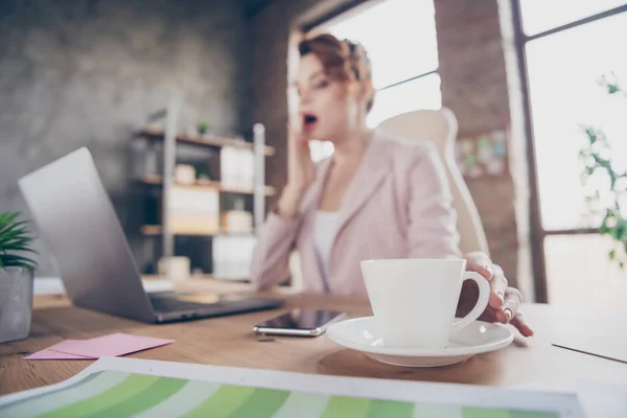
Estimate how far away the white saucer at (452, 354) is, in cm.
41.1
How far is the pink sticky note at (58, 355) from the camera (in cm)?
44.4
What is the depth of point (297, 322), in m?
0.562
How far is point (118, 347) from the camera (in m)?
0.481
